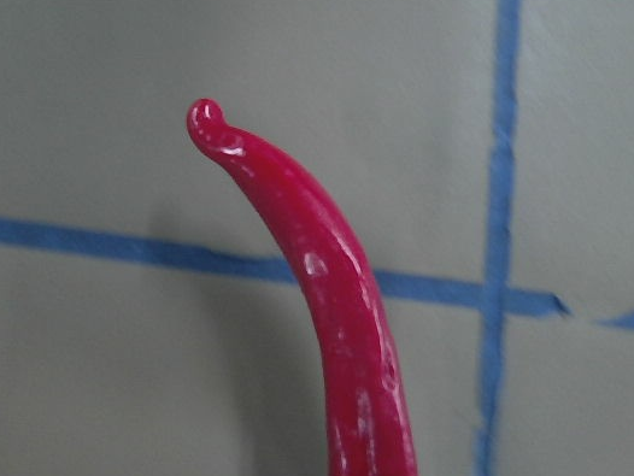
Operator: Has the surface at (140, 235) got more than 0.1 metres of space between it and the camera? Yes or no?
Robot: Yes.
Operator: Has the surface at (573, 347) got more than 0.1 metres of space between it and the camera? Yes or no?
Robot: Yes.
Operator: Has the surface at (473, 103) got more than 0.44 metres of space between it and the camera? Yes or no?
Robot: No.
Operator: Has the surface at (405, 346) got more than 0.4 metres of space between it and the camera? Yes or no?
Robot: No.
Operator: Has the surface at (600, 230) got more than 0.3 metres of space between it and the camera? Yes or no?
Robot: No.
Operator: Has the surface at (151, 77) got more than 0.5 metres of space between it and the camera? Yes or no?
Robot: No.
